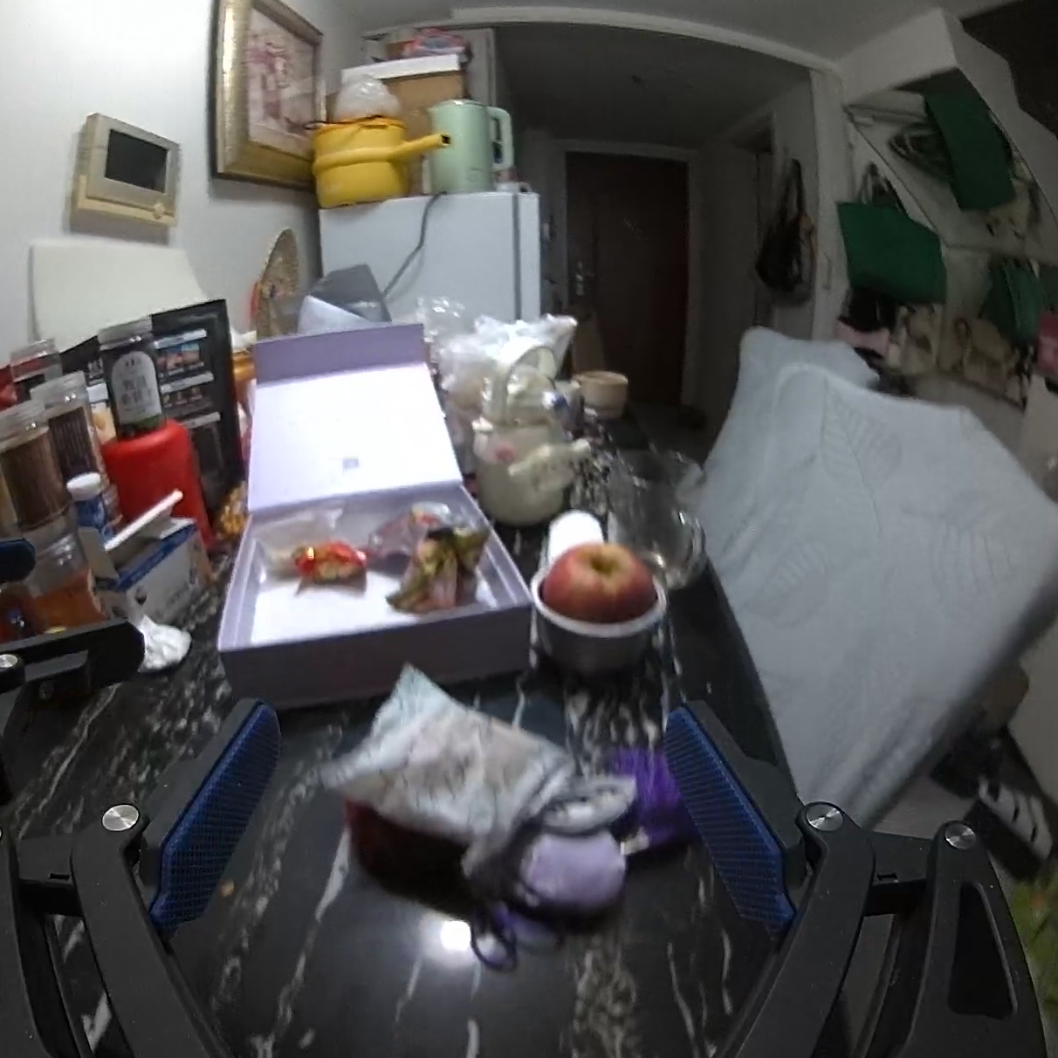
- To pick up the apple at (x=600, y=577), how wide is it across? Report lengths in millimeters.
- Approximately 79 millimeters
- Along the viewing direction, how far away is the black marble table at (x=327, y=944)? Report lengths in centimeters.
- Approximately 20.8 centimeters
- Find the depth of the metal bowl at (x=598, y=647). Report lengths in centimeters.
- Approximately 35.0 centimeters
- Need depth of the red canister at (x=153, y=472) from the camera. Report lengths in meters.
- Approximately 0.456 meters
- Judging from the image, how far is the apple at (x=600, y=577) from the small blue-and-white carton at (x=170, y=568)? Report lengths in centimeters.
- Approximately 37.1 centimeters
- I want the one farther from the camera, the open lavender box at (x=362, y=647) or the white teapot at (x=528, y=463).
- The white teapot
